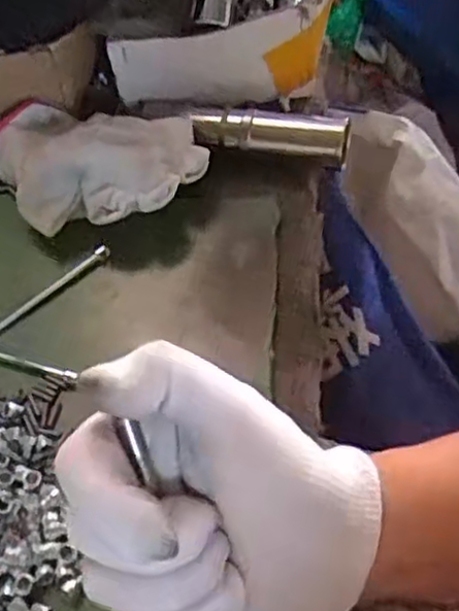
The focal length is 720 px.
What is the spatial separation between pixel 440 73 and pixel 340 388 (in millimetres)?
512

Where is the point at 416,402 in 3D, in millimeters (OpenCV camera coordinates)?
(150, 77, 599)

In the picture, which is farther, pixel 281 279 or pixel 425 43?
pixel 425 43

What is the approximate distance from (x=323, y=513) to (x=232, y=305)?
5.88 inches

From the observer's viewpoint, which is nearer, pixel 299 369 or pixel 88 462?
pixel 88 462

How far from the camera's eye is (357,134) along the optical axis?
646mm

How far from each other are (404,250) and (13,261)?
17.03 inches

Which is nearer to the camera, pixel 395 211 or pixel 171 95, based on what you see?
pixel 171 95

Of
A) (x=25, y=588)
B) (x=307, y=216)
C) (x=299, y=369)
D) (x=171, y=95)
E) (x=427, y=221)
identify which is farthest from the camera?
(x=427, y=221)

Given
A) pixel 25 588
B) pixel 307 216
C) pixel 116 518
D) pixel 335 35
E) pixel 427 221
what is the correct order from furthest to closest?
pixel 335 35 > pixel 427 221 > pixel 307 216 > pixel 25 588 > pixel 116 518

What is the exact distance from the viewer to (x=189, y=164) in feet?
1.25

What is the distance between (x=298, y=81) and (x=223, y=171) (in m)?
0.08

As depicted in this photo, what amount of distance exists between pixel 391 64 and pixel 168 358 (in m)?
0.78

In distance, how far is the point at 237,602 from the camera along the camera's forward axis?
256mm

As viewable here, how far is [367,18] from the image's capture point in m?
0.87

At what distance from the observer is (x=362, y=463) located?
267 millimetres

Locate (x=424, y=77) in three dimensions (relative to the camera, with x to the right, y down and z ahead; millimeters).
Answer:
(252, -295, 930)

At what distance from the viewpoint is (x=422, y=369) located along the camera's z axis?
59.8cm

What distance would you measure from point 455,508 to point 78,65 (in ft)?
0.99

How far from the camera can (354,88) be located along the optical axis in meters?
0.94

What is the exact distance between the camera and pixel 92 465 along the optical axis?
0.23 m

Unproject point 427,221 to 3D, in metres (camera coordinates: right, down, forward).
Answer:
(0.167, -0.072, 0.617)

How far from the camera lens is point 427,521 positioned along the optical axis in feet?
0.90
